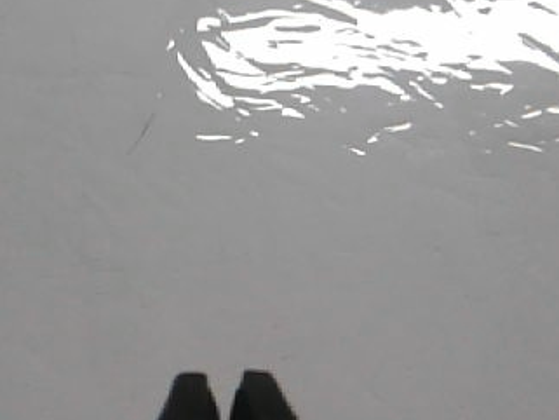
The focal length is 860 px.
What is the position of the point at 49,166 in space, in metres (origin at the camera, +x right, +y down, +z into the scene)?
(-0.078, -0.015, 0.286)

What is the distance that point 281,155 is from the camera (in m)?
0.295

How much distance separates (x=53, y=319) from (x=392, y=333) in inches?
4.33

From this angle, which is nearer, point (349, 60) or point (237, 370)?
point (237, 370)

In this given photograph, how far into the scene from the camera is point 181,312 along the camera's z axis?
0.278 meters

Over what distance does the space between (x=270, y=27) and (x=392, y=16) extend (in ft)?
0.146

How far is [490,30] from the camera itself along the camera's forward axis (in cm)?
31.6

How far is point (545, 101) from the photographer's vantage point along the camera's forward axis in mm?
310

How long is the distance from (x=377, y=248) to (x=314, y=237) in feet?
0.070

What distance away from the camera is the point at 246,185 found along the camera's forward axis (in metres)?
0.291

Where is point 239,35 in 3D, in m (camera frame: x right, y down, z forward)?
(-0.014, -0.063, 0.306)

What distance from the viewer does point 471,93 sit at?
1.011 feet

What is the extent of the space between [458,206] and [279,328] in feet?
0.244

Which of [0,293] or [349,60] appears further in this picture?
[349,60]

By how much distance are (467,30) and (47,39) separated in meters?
0.151

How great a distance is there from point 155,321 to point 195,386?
0.553 feet

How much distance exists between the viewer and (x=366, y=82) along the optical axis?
1.003ft

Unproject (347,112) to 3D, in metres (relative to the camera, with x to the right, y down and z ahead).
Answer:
(0.024, -0.034, 0.302)

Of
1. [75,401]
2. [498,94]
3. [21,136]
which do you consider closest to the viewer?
[75,401]

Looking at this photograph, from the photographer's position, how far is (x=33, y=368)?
10.57 inches

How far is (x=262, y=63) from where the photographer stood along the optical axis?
0.304m

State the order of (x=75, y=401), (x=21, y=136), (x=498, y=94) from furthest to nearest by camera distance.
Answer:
(x=498, y=94) > (x=21, y=136) > (x=75, y=401)

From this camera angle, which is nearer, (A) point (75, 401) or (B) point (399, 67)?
(A) point (75, 401)
